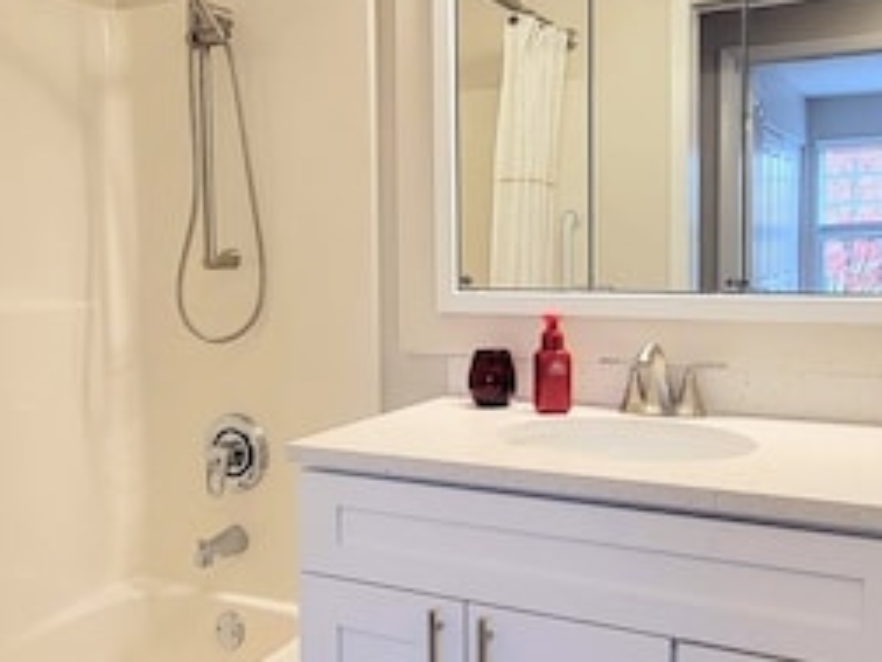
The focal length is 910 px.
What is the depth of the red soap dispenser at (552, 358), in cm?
165.3
